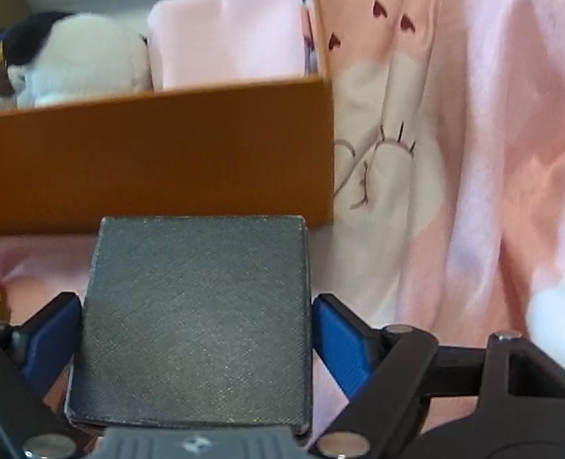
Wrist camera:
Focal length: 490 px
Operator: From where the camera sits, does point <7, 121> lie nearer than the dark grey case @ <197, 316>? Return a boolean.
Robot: false
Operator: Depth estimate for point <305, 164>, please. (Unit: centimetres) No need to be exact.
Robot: 22
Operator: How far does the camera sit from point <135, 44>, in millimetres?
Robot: 261
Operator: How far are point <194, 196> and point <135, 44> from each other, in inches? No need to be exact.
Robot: 4
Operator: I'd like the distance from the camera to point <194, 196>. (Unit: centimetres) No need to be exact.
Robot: 24
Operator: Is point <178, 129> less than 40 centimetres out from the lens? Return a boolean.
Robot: true
